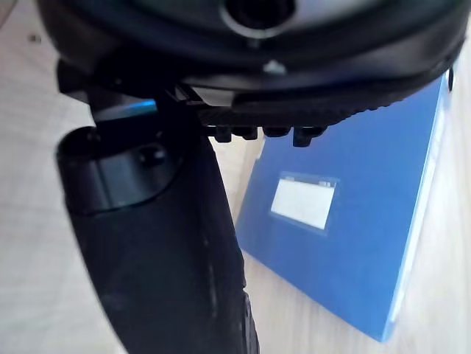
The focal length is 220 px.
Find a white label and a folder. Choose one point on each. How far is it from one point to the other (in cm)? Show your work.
White label: pixel (303, 202), depth ≈ 24.0 cm
Folder: pixel (361, 244), depth ≈ 18.4 cm
Gap in the image plane ≈ 4.3 cm
Depth gap = 24.0 − 18.4 = 5.6 cm
Straight-line distance = √(gap in the image plane² + depth gap²) = √(4.3² + 5.6²) = 7.1 cm
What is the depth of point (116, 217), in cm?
4.7
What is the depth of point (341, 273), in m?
0.191
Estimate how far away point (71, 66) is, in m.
0.052
